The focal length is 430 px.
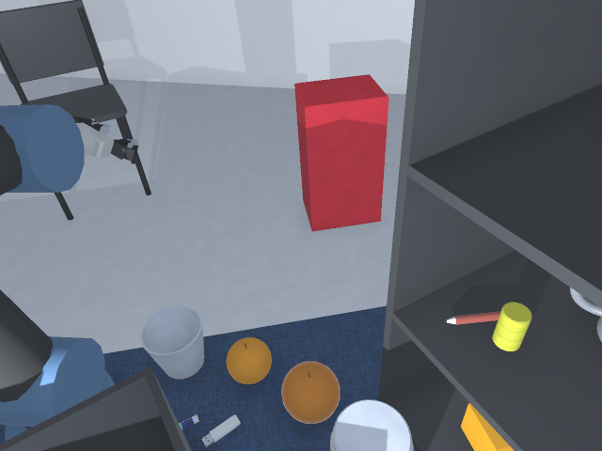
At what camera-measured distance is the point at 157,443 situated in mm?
545

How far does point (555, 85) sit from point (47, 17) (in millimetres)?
2216

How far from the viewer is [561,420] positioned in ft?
1.235

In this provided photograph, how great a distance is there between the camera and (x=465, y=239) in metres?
0.472

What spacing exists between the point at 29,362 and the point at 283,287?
1192 millimetres

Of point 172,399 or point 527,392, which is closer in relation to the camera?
point 527,392

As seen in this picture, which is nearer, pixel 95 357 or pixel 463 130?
pixel 463 130

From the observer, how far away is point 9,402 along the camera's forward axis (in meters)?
0.500

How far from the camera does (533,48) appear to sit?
0.360 metres

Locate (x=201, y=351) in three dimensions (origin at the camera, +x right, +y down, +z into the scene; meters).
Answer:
(-0.151, 0.193, 0.655)

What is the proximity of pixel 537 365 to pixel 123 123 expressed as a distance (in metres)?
1.952

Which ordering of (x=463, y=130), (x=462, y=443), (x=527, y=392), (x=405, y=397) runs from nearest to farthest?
(x=463, y=130), (x=527, y=392), (x=462, y=443), (x=405, y=397)

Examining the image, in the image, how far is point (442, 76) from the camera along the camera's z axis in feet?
1.073

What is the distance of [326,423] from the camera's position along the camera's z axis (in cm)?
59.2

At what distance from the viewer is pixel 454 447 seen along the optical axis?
54.6 cm

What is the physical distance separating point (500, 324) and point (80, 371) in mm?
499

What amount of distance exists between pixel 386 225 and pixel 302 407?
142.0 centimetres

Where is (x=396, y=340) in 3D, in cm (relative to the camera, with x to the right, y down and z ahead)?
(11.5, 13.9, 52.1)

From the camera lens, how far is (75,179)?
1.889ft

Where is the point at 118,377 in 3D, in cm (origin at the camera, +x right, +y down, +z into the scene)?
(-28.3, 23.6, 66.9)

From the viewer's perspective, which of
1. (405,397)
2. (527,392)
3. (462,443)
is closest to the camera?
(527,392)

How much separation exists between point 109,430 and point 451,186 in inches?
17.71
